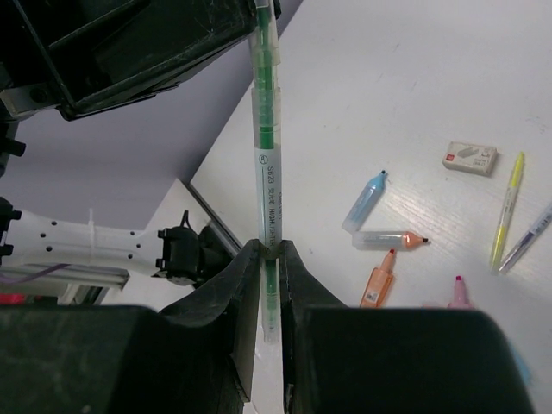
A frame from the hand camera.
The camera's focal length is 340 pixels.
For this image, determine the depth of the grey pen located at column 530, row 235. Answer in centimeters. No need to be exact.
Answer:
36 cm.
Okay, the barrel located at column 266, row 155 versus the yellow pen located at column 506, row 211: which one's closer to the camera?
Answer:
The barrel.
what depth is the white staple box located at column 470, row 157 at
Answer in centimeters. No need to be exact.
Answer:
41 cm.
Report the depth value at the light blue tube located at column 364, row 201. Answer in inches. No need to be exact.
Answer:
19 in.
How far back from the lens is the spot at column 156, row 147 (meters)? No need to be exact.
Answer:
0.76 m.
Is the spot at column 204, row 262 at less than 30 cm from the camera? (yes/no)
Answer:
No.
